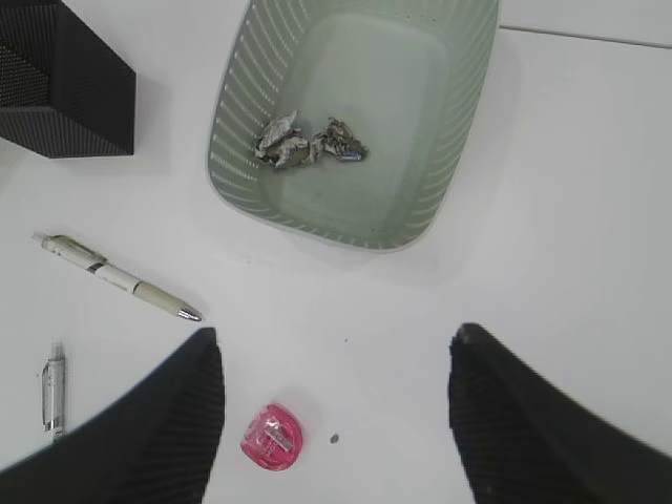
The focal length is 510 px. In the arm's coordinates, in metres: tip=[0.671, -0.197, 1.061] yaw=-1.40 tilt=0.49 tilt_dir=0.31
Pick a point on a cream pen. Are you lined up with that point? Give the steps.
Cream pen: at (117, 278)
Going straight down, the gripper lands at: (353, 287)
Error right in the picture ≈ -0.180 m
Error up in the picture ≈ 0.007 m
Picture right, in the arm's axes = (cos(yaw), sin(yaw)) = (cos(-1.40), sin(-1.40)) = (0.170, -0.985)
Picture up, in the arm's axes = (-sin(yaw), cos(yaw)) = (0.985, 0.170)
Move = error right × picture right + error up × picture up = -0.180 × (0.170, -0.985) + 0.007 × (0.985, 0.170) = (-0.024, 0.178) m
New position = tip + move = (0.671, -0.197) + (-0.024, 0.178) = (0.647, -0.019) m
Length of the move = √((-0.024)² + 0.178²) = 0.180 m
Lined up (within 0.02 m)? 0.180 ≥ 0.02, so no
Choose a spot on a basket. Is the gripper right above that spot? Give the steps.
Basket: at (236, 137)
Going straight down, the gripper lands at: (353, 287)
Error right in the picture ≈ -0.080 m
Error up in the picture ≈ 0.106 m
Picture right, in the arm's axes = (cos(yaw), sin(yaw)) = (cos(-1.40), sin(-1.40)) = (0.170, -0.985)
Picture up, in the arm's axes = (-sin(yaw), cos(yaw)) = (0.985, 0.170)
Move = error right × picture right + error up × picture up = -0.080 × (0.170, -0.985) + 0.106 × (0.985, 0.170) = (0.091, 0.097) m
New position = tip + move = (0.671, -0.197) + (0.091, 0.097) = (0.762, -0.100) m
Length of the move = √(0.091² + 0.097²) = 0.133 m
Lined up (within 0.02 m)? 0.133 ≥ 0.02, so no
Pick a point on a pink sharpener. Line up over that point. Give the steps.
Pink sharpener: at (273, 440)
Going straight down, the gripper lands at: (353, 287)
Error right in the picture ≈ -0.057 m
Error up in the picture ≈ -0.107 m
Picture right, in the arm's axes = (cos(yaw), sin(yaw)) = (cos(-1.40), sin(-1.40)) = (0.170, -0.985)
Picture up, in the arm's axes = (-sin(yaw), cos(yaw)) = (0.985, 0.170)
Move = error right × picture right + error up × picture up = -0.057 × (0.170, -0.985) + (-0.107) × (0.985, 0.170) = (-0.115, 0.038) m
New position = tip + move = (0.671, -0.197) + (-0.115, 0.038) = (0.556, -0.159) m
Length of the move = √((-0.115)² + 0.038²) = 0.121 m
Already lined up (within 0.02 m)? 0.121 ≥ 0.02, so no
